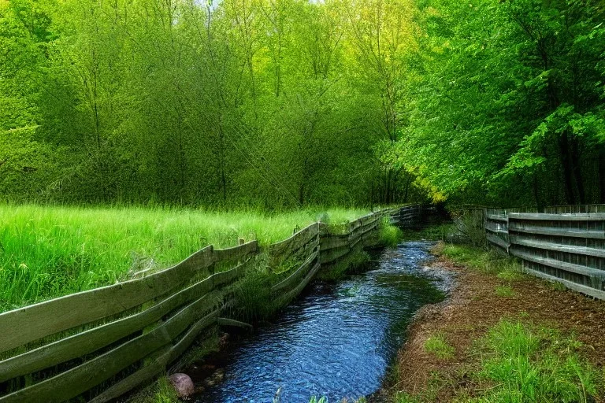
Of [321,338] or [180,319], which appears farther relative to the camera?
[321,338]

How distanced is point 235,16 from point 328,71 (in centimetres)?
701

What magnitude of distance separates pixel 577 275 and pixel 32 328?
6681mm

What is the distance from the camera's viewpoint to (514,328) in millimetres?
4246

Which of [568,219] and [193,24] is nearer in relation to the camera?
[568,219]

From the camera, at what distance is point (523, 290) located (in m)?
6.32

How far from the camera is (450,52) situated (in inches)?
406

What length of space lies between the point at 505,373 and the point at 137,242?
169 inches

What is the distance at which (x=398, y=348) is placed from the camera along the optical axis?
485 centimetres

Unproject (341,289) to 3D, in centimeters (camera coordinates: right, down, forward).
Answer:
(80, 180, 800)

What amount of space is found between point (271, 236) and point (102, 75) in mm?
8188

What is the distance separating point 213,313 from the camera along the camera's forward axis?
471cm

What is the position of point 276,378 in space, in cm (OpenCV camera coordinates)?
(-28, 185, 407)

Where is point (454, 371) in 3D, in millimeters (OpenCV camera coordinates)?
(1430, 1601, 3672)

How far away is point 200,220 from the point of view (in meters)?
7.21

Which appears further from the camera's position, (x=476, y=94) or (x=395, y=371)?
(x=476, y=94)

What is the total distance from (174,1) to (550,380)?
47.1ft

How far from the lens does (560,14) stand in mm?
7453

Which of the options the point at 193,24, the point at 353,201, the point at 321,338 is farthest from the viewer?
the point at 353,201

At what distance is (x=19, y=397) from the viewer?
217cm

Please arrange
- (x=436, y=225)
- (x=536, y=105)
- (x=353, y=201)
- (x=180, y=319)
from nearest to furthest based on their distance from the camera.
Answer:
(x=180, y=319), (x=536, y=105), (x=353, y=201), (x=436, y=225)

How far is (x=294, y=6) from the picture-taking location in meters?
18.8

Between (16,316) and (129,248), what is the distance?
8.16ft
